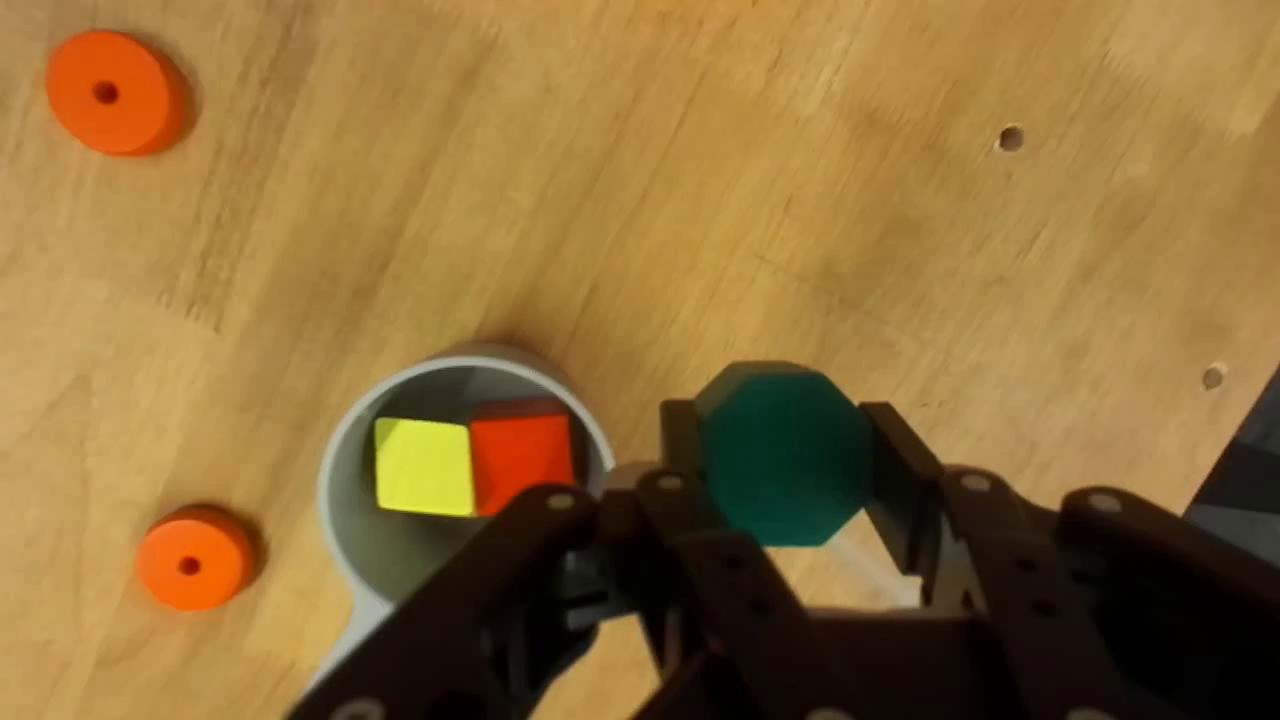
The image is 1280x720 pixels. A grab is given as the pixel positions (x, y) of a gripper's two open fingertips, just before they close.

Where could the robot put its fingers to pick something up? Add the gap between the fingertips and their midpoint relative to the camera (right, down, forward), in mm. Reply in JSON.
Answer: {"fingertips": [[134, 500], [268, 605]], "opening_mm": 60, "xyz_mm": [-160, 69, 267]}

